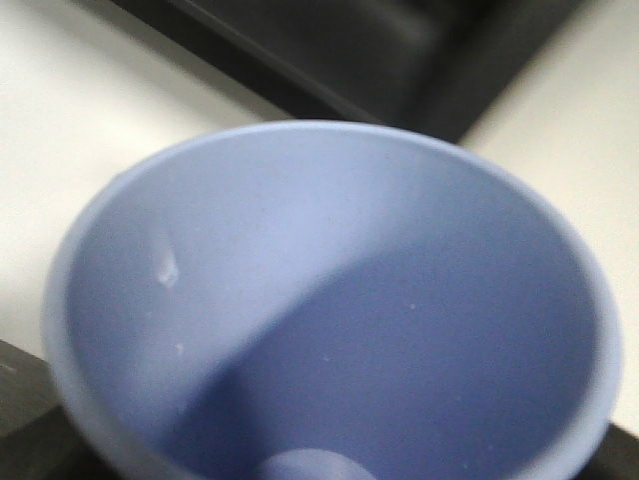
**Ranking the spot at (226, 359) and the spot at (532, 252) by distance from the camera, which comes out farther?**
The spot at (226, 359)

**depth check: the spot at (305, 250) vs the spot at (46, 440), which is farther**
The spot at (305, 250)

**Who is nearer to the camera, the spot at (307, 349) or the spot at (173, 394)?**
The spot at (173, 394)

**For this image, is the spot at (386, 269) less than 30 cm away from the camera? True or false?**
True

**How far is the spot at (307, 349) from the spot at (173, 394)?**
4.2 cm

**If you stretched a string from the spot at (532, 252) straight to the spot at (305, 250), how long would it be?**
5.5 cm

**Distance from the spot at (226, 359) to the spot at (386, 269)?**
4.6 cm

